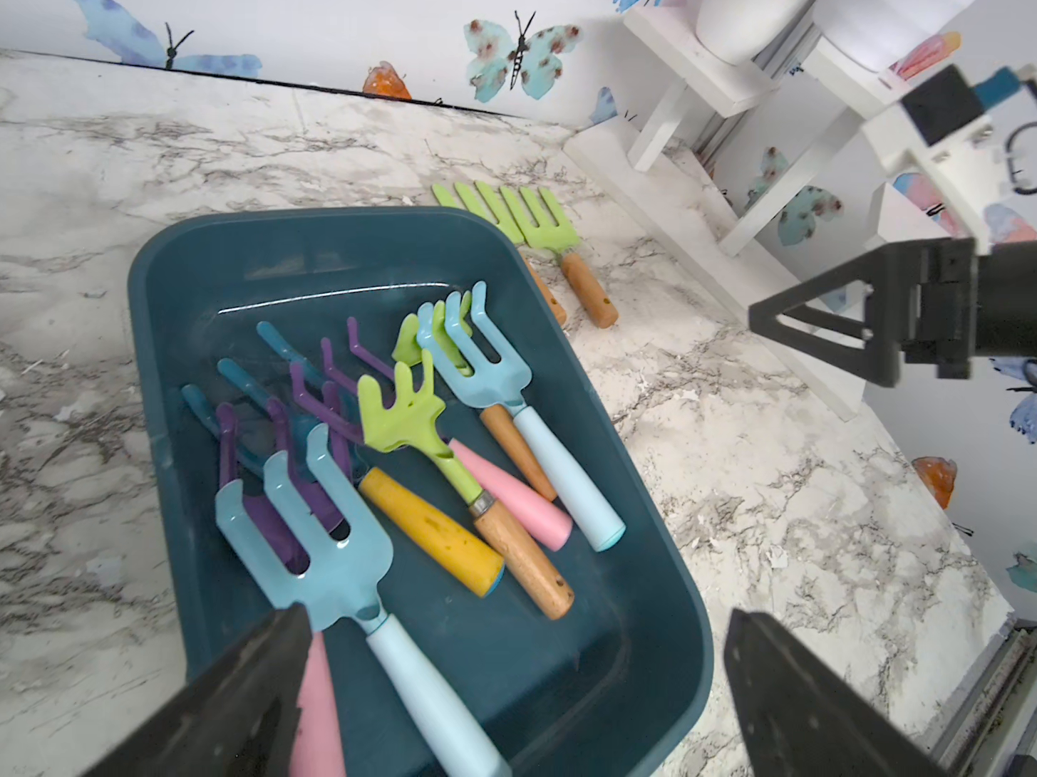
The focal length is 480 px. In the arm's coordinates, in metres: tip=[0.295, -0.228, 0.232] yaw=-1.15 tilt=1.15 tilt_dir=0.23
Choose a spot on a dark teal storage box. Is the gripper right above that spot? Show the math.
Dark teal storage box: pixel (586, 689)
Where the gripper would land: (357, 697)
Gap right in the picture ≈ 0.137 m
Gap up in the picture ≈ 0.005 m
Picture right, in the arm's axes = (cos(yaw), sin(yaw)) = (cos(-1.15), sin(-1.15)) = (0.408, -0.913)
Picture up, in the arm's axes = (-sin(yaw), cos(yaw)) = (0.913, 0.408)
Move = gap right * picture right + gap up * picture up = 0.137 * (0.408, -0.913) + 0.005 * (0.913, 0.408) = (0.060, -0.123) m
New position = tip + move = (0.295, -0.228) + (0.060, -0.123) = (0.355, -0.351) m
Distance to move = sqrt(0.060^2 + (-0.123)^2) = 0.137 m
Lined up (within 0.02 m)? 0.137 >= 0.02, so no
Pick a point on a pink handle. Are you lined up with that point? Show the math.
Pink handle: pixel (548, 523)
Where the gripper would land: (357, 697)
Gap right in the picture ≈ 0.105 m
Gap up in the picture ≈ 0.093 m
Picture right, in the arm's axes = (cos(yaw), sin(yaw)) = (cos(-1.15), sin(-1.15)) = (0.408, -0.913)
Picture up, in the arm's axes = (-sin(yaw), cos(yaw)) = (0.913, 0.408)
Move = gap right * picture right + gap up * picture up = 0.105 * (0.408, -0.913) + 0.093 * (0.913, 0.408) = (0.128, -0.058) m
New position = tip + move = (0.295, -0.228) + (0.128, -0.058) = (0.423, -0.286) m
Distance to move = sqrt(0.128^2 + (-0.058)^2) = 0.141 m
Lined up (within 0.02 m)? 0.141 >= 0.02, so no
